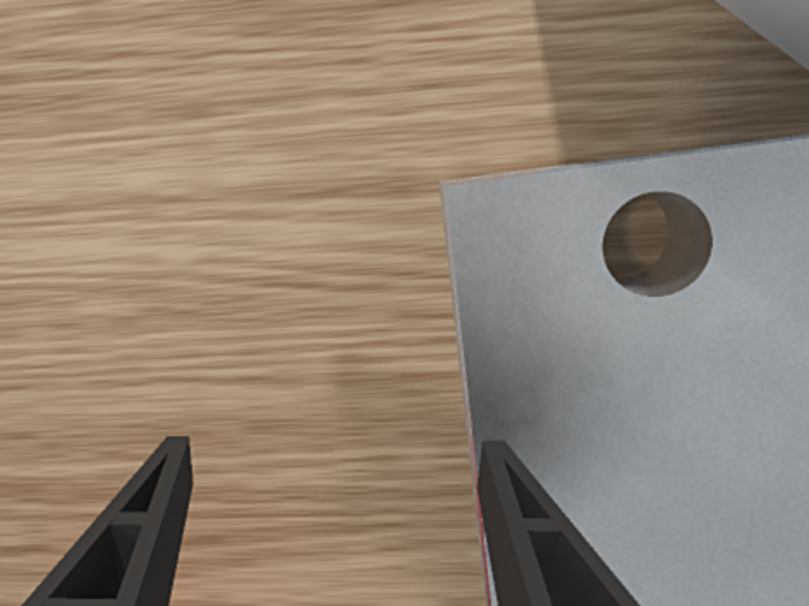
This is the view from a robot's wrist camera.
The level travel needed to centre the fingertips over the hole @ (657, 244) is 55 mm.
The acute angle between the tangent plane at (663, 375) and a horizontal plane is 0 deg.
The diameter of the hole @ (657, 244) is 16 mm.
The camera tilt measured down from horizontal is 81 deg.
